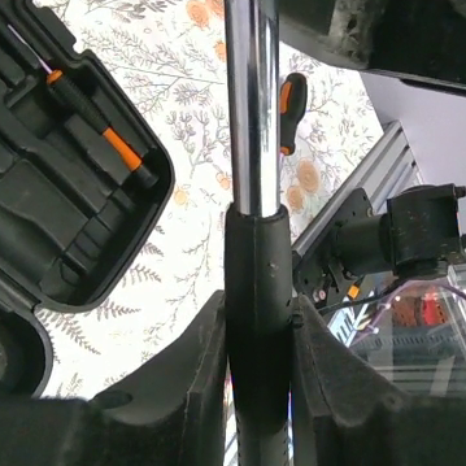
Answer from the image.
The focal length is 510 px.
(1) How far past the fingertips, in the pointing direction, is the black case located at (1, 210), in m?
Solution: 0.110
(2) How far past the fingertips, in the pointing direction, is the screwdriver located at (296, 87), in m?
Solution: 0.375
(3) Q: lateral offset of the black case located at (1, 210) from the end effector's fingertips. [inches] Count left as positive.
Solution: +5.8
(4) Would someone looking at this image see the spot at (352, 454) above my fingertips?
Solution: no
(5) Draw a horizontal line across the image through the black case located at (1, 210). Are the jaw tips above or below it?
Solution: below
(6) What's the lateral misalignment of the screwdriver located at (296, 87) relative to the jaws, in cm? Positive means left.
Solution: -3.1
